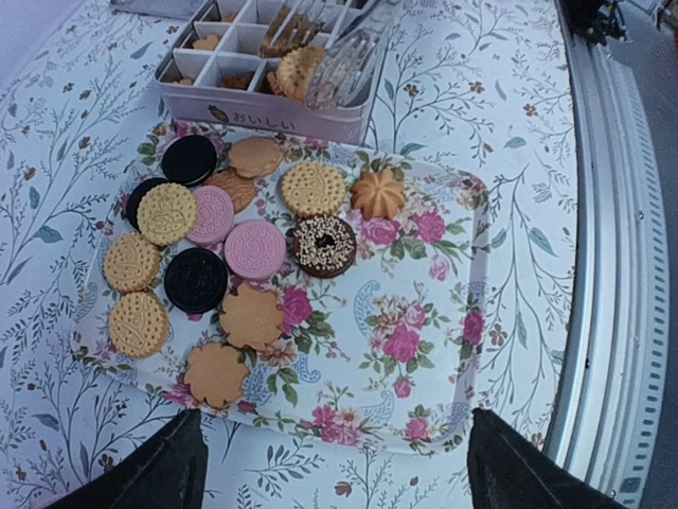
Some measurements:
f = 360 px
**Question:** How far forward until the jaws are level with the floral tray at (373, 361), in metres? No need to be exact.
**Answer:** About 0.12 m.

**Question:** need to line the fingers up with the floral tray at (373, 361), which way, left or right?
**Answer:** The answer is right.

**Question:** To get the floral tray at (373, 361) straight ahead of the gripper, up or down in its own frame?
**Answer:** Move the gripper down.

